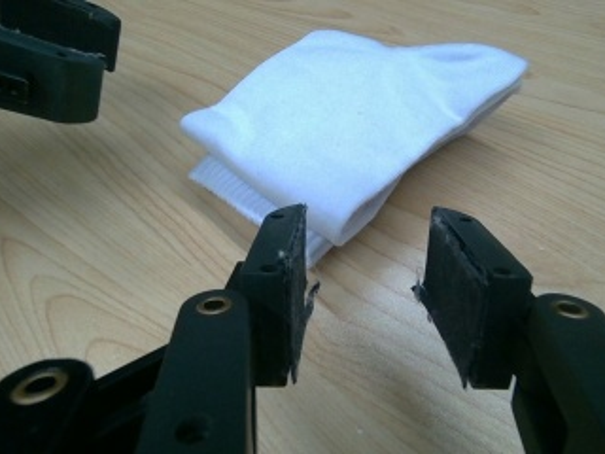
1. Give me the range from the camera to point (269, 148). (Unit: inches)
Approx. 5.8 in
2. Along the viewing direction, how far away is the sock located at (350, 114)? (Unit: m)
Approx. 0.147 m
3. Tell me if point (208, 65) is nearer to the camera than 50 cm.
Yes
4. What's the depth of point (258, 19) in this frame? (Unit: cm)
Approx. 27.0 cm
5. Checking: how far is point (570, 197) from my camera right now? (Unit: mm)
Approx. 155 mm
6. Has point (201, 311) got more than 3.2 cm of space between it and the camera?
Yes
